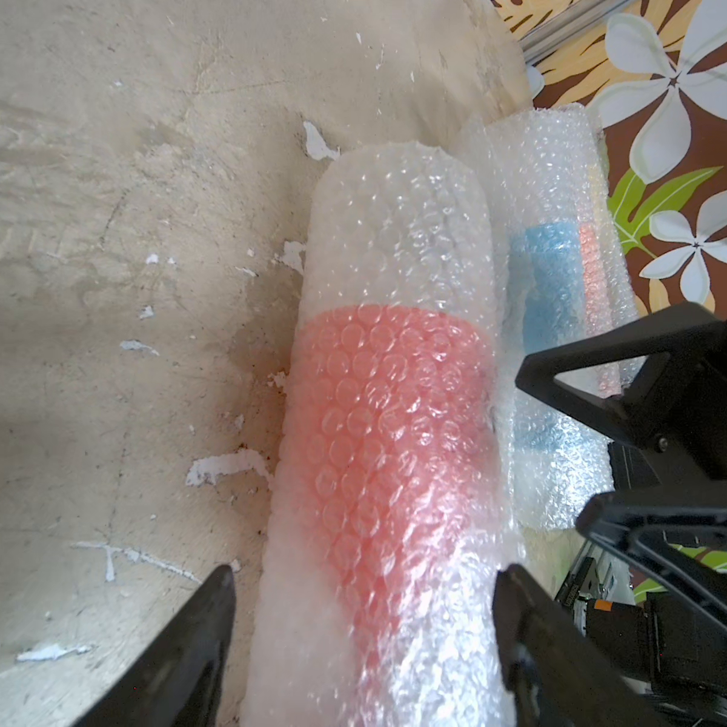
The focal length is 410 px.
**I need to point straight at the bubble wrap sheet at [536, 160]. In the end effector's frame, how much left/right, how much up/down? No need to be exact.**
Shift 13 centimetres to the right and 7 centimetres up.

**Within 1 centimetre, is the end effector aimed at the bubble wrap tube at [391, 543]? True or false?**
False.

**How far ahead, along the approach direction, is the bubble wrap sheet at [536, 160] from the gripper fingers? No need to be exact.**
Roughly 28 centimetres ahead of the tips.

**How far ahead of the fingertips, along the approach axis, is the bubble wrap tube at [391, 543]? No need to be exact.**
Roughly 3 centimetres ahead of the tips.

